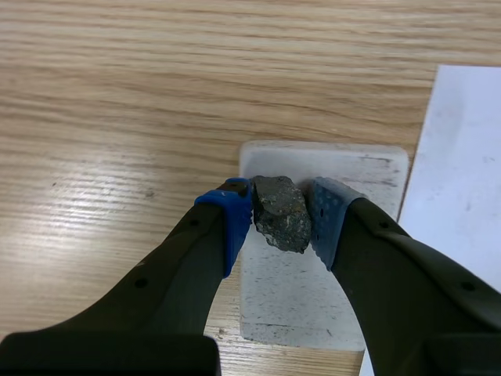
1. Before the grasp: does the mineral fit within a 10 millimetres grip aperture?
no
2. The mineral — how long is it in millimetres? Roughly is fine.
roughly 31 millimetres
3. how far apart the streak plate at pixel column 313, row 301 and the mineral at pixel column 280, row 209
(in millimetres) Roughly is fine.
roughly 48 millimetres
